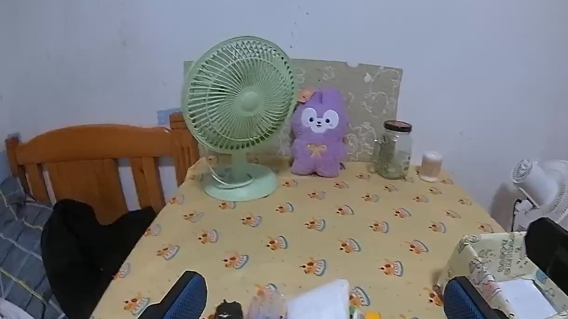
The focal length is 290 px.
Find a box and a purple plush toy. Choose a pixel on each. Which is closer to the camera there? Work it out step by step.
Box: at (489, 250), depth: about 32.6 cm
Purple plush toy: at (319, 120), depth: about 67.2 cm
Depths: 32.6 < 67.2
Closer: box
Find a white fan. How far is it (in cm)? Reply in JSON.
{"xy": [553, 189], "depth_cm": 68.1}
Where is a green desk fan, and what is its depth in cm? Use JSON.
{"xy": [239, 90], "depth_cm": 43.9}
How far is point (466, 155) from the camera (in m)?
0.826
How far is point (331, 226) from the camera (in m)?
0.508
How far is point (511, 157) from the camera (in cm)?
83.8
